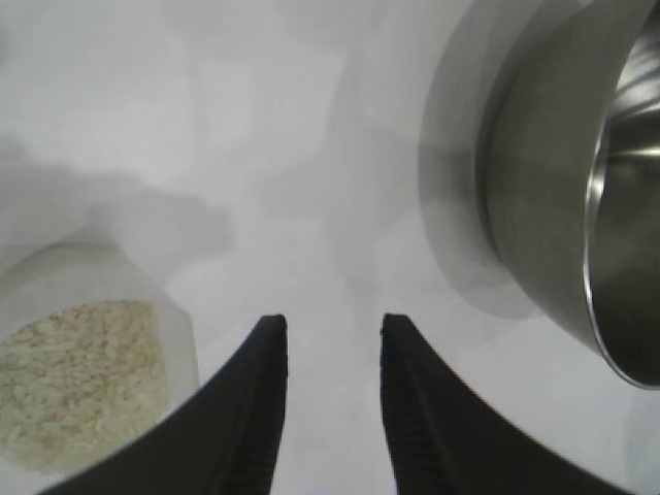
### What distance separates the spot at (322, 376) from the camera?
Around 27.5 cm.

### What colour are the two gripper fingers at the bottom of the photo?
The two gripper fingers are black.

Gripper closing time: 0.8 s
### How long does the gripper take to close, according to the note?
The gripper takes 0.8 s to close.

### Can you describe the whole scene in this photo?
A white surface is seen from above, with a see-through container of pale grains at the lower left and a shiny metal pot or bowl at the upper right. Two dark gripper fingers reach in from the bottom, and soft shadows fall across the surface.

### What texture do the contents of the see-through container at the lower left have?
The contents have a grainy texture, made up of many small loose pieces.

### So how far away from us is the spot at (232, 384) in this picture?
Around 8.9 cm.

